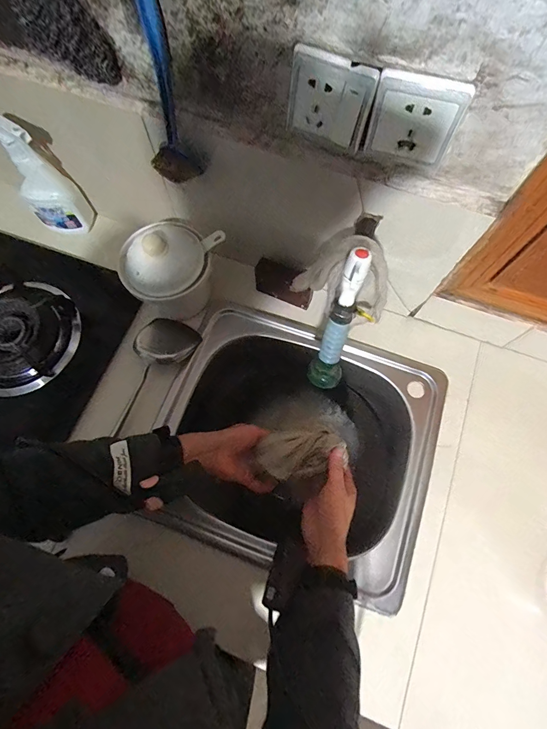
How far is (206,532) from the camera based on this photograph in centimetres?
58.0

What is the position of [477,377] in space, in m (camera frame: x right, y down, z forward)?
(0.380, 0.024, 0.675)

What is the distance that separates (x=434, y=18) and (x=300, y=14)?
13.2cm

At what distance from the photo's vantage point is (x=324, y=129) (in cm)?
44.0

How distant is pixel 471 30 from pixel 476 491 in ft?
1.963

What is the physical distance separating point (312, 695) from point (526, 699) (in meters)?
0.393

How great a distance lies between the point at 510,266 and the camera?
52.8cm

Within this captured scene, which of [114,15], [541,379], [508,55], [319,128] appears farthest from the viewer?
[541,379]

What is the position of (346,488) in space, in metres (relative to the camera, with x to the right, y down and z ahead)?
(0.098, 0.167, 0.486)

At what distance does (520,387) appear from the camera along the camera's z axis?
0.674 m

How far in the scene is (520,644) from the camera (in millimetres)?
527

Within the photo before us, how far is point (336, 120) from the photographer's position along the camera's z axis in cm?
42.2

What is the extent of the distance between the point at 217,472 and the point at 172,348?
0.874ft

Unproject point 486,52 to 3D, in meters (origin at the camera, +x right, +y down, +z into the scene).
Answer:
(0.195, -0.286, 0.332)

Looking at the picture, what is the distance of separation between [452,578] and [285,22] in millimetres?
754

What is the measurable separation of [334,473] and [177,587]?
31.5cm

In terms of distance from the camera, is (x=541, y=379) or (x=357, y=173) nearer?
(x=357, y=173)

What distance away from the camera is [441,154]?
41.3 centimetres

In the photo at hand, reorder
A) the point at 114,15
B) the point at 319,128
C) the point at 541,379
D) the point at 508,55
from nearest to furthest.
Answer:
the point at 508,55, the point at 319,128, the point at 114,15, the point at 541,379

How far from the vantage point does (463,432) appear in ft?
2.068

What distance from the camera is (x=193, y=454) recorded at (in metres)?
0.474

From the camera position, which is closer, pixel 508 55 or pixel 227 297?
pixel 508 55
